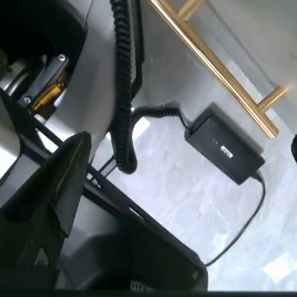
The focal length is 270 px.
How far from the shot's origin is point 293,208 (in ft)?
2.780

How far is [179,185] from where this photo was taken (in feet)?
2.795

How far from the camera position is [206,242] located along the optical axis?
96.1 cm

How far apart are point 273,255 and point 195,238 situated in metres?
0.302

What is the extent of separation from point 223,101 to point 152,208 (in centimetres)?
42.8

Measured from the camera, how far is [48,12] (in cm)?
41.4

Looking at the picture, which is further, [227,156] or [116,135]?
[227,156]

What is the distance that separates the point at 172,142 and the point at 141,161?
0.114 m

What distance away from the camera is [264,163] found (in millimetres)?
774

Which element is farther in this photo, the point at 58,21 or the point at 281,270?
the point at 281,270

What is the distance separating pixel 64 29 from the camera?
42.5 cm

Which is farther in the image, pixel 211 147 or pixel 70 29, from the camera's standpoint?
pixel 211 147

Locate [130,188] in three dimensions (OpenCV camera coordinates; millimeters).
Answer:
(-54, 128, 876)

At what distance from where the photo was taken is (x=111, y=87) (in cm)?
46.9

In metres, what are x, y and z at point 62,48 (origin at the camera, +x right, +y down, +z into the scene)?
(-0.135, -0.159, 0.440)

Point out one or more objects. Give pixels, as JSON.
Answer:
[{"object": "gold bar handle", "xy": [216, 61]}]

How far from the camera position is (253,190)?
82.6 cm

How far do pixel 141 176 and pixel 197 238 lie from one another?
12.75 inches
